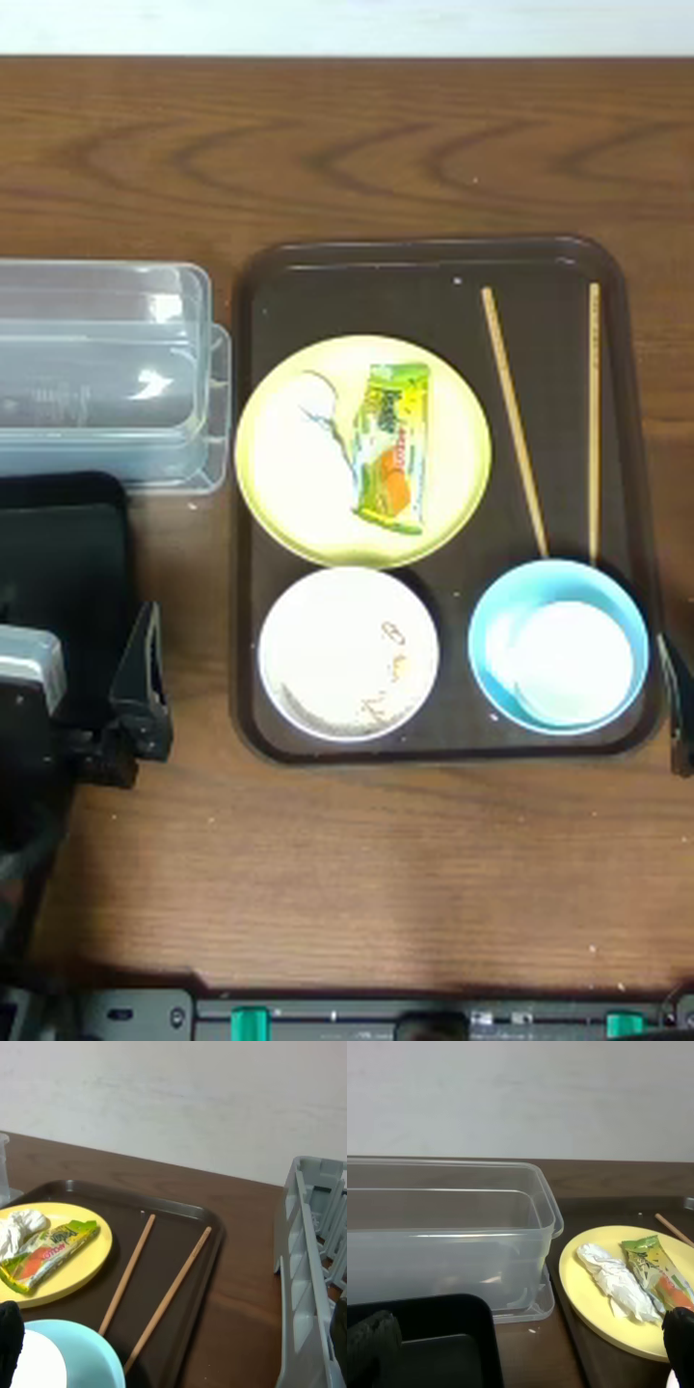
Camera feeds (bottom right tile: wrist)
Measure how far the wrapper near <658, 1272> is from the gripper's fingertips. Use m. approximately 0.276 m
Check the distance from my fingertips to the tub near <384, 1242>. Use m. approximately 0.161 m
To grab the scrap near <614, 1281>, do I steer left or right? right
